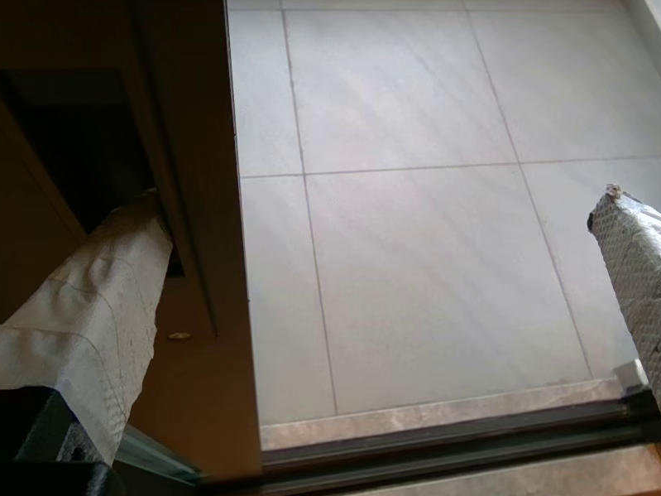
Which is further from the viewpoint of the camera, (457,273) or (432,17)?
(432,17)

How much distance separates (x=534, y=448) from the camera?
1.106 m

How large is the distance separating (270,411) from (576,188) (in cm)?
99.0

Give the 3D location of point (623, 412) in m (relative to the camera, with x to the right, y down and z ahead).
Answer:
(0.637, 0.359, 1.157)

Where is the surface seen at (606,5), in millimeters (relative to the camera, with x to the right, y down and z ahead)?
(931, -818, 1773)

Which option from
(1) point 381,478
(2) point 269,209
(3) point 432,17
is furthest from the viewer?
(3) point 432,17

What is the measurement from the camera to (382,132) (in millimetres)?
1447

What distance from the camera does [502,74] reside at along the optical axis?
5.195 feet

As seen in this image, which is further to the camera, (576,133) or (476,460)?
(576,133)

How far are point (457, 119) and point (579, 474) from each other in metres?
0.926

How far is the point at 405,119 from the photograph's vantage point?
1.472 metres

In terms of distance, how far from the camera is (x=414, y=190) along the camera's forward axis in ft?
4.532

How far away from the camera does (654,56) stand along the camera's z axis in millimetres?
1679

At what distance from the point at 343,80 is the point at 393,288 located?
2.047 feet

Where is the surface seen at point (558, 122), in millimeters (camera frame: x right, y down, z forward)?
(658, -360, 1532)

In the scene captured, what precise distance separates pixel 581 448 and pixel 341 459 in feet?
1.685

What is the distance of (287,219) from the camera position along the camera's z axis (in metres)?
1.308

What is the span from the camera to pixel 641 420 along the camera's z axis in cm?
114.0

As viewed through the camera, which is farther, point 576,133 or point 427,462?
point 576,133

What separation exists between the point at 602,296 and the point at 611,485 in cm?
43.8

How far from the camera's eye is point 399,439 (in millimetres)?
1091

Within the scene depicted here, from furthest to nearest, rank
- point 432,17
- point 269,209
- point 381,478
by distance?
1. point 432,17
2. point 269,209
3. point 381,478

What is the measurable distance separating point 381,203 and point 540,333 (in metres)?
0.490
